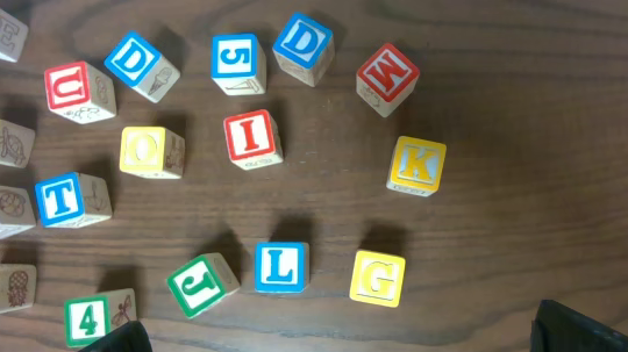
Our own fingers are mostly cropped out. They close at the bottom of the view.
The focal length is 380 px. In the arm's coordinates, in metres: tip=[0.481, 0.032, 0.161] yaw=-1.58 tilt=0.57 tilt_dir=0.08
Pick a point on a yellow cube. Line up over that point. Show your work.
Yellow cube: at (378, 267)
Going straight down, the gripper lands at: (345, 292)
Error right in the image ~ 0.021 m
Error up in the image ~ 0.017 m
Image right, in the arm's axes = (cos(yaw), sin(yaw)) = (cos(-1.58), sin(-1.58)) = (-0.009, -1.000)
Image up, in the arm's axes = (-sin(yaw), cos(yaw)) = (1.000, -0.009)
Move = error right * image right + error up * image up = 0.021 * (-0.009, -1.000) + 0.017 * (1.000, -0.009) = (0.017, -0.021) m
New position = tip + move = (0.481, 0.032) + (0.017, -0.021) = (0.498, 0.011) m
Distance to move = sqrt(0.017**2 + (-0.021)**2) = 0.027 m
Lined up before the move (within 0.02 m)? 0.027 >= 0.02, so no
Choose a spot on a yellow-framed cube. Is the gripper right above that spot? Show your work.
Yellow-framed cube: at (151, 155)
Going straight down, the gripper lands at: (345, 292)
Error right in the image ~ -0.125 m
Error up in the image ~ 0.089 m
Image right, in the arm's axes = (cos(yaw), sin(yaw)) = (cos(-1.58), sin(-1.58)) = (-0.009, -1.000)
Image up, in the arm's axes = (-sin(yaw), cos(yaw)) = (1.000, -0.009)
Move = error right * image right + error up * image up = -0.125 * (-0.009, -1.000) + 0.089 * (1.000, -0.009) = (0.090, 0.124) m
New position = tip + move = (0.481, 0.032) + (0.090, 0.124) = (0.571, 0.156) m
Distance to move = sqrt(0.090**2 + 0.124**2) = 0.153 m
Lined up (within 0.02 m)? 0.153 >= 0.02, so no
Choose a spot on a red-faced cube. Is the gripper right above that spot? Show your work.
Red-faced cube: at (252, 137)
Going straight down, the gripper lands at: (345, 292)
Error right in the image ~ -0.058 m
Error up in the image ~ 0.098 m
Image right, in the arm's axes = (cos(yaw), sin(yaw)) = (cos(-1.58), sin(-1.58)) = (-0.009, -1.000)
Image up, in the arm's axes = (-sin(yaw), cos(yaw)) = (1.000, -0.009)
Move = error right * image right + error up * image up = -0.058 * (-0.009, -1.000) + 0.098 * (1.000, -0.009) = (0.099, 0.057) m
New position = tip + move = (0.481, 0.032) + (0.099, 0.057) = (0.580, 0.089) m
Distance to move = sqrt(0.099**2 + 0.057**2) = 0.114 m
Lined up (within 0.02 m)? 0.114 >= 0.02, so no
